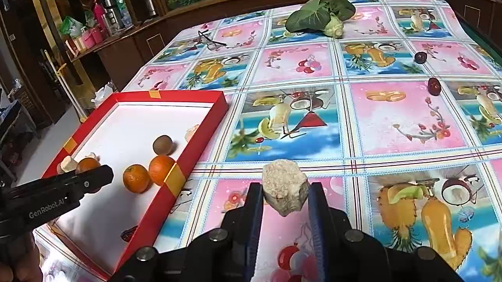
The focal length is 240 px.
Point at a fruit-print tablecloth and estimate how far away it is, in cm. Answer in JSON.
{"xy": [404, 123], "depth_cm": 23.8}
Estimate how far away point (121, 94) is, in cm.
35.5
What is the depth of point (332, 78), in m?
0.319
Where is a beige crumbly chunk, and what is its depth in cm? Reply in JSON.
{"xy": [285, 191], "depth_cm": 11.3}
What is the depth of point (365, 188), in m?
0.192
